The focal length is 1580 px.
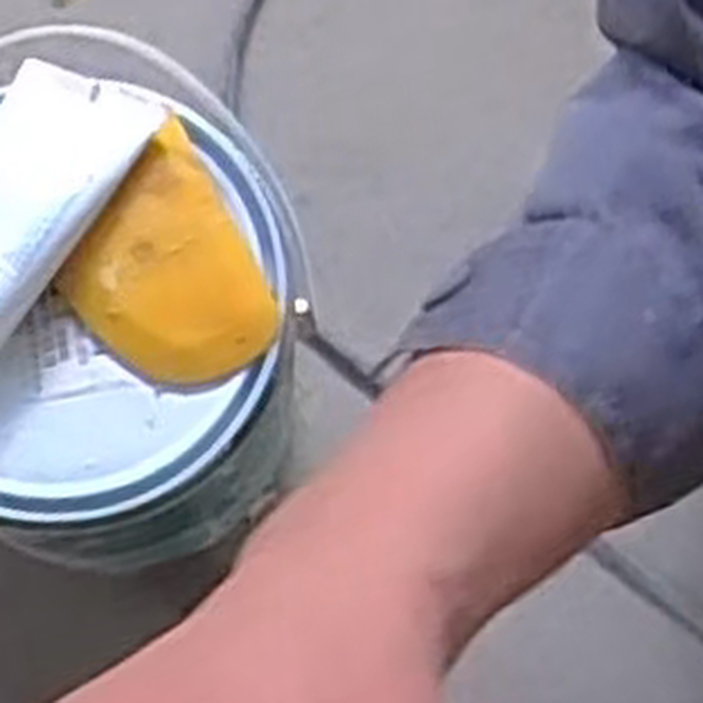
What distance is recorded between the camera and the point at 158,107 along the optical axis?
0.546 m

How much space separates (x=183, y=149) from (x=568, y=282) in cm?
21.7

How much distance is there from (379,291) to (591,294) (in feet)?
1.146

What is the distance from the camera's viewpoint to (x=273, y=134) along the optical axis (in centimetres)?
72.3

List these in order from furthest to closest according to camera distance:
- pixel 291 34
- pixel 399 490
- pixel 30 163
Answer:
pixel 291 34 → pixel 30 163 → pixel 399 490

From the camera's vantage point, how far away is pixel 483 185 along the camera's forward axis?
0.722m

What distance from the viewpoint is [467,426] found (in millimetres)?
338

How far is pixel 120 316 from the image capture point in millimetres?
527

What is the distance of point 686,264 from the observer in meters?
0.369

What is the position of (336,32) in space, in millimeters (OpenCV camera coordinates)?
(-7, -149, 736)

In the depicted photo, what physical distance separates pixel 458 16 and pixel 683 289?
398 millimetres

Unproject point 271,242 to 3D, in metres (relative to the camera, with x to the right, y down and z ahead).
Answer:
(-0.028, -0.038, 0.551)

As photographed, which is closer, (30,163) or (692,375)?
(692,375)

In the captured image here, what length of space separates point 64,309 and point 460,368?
8.51 inches

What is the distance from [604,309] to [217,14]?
16.73 inches

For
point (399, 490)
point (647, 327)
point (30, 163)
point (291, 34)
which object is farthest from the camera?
point (291, 34)

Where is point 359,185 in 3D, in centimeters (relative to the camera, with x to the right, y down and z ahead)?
(0.4, -7.6, 72.3)

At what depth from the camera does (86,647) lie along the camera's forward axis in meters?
0.676

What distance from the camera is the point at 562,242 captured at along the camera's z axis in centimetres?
37.2

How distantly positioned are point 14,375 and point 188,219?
0.078 meters

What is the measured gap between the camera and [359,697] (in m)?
0.272

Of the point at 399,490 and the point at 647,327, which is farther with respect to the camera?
the point at 647,327

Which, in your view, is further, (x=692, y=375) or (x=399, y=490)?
(x=692, y=375)
